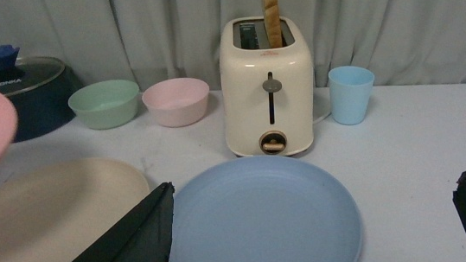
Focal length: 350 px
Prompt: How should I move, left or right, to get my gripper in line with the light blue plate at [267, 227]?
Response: Left, as far as I can tell.

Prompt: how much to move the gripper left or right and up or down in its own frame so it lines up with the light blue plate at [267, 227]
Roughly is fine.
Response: Move 1 centimeter left and 26 centimeters down.

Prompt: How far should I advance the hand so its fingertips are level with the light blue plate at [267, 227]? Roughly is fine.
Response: I'd say 21 centimeters.

